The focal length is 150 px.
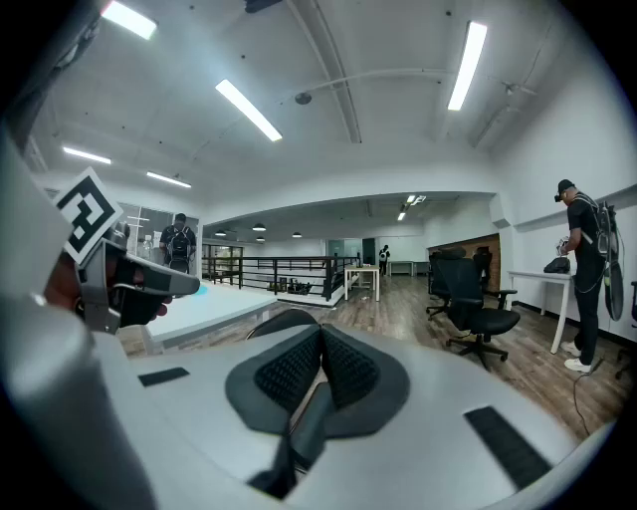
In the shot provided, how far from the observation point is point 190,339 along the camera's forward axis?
39.6 cm

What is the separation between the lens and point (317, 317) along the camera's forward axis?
2.431 metres

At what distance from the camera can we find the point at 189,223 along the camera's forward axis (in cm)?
452.0
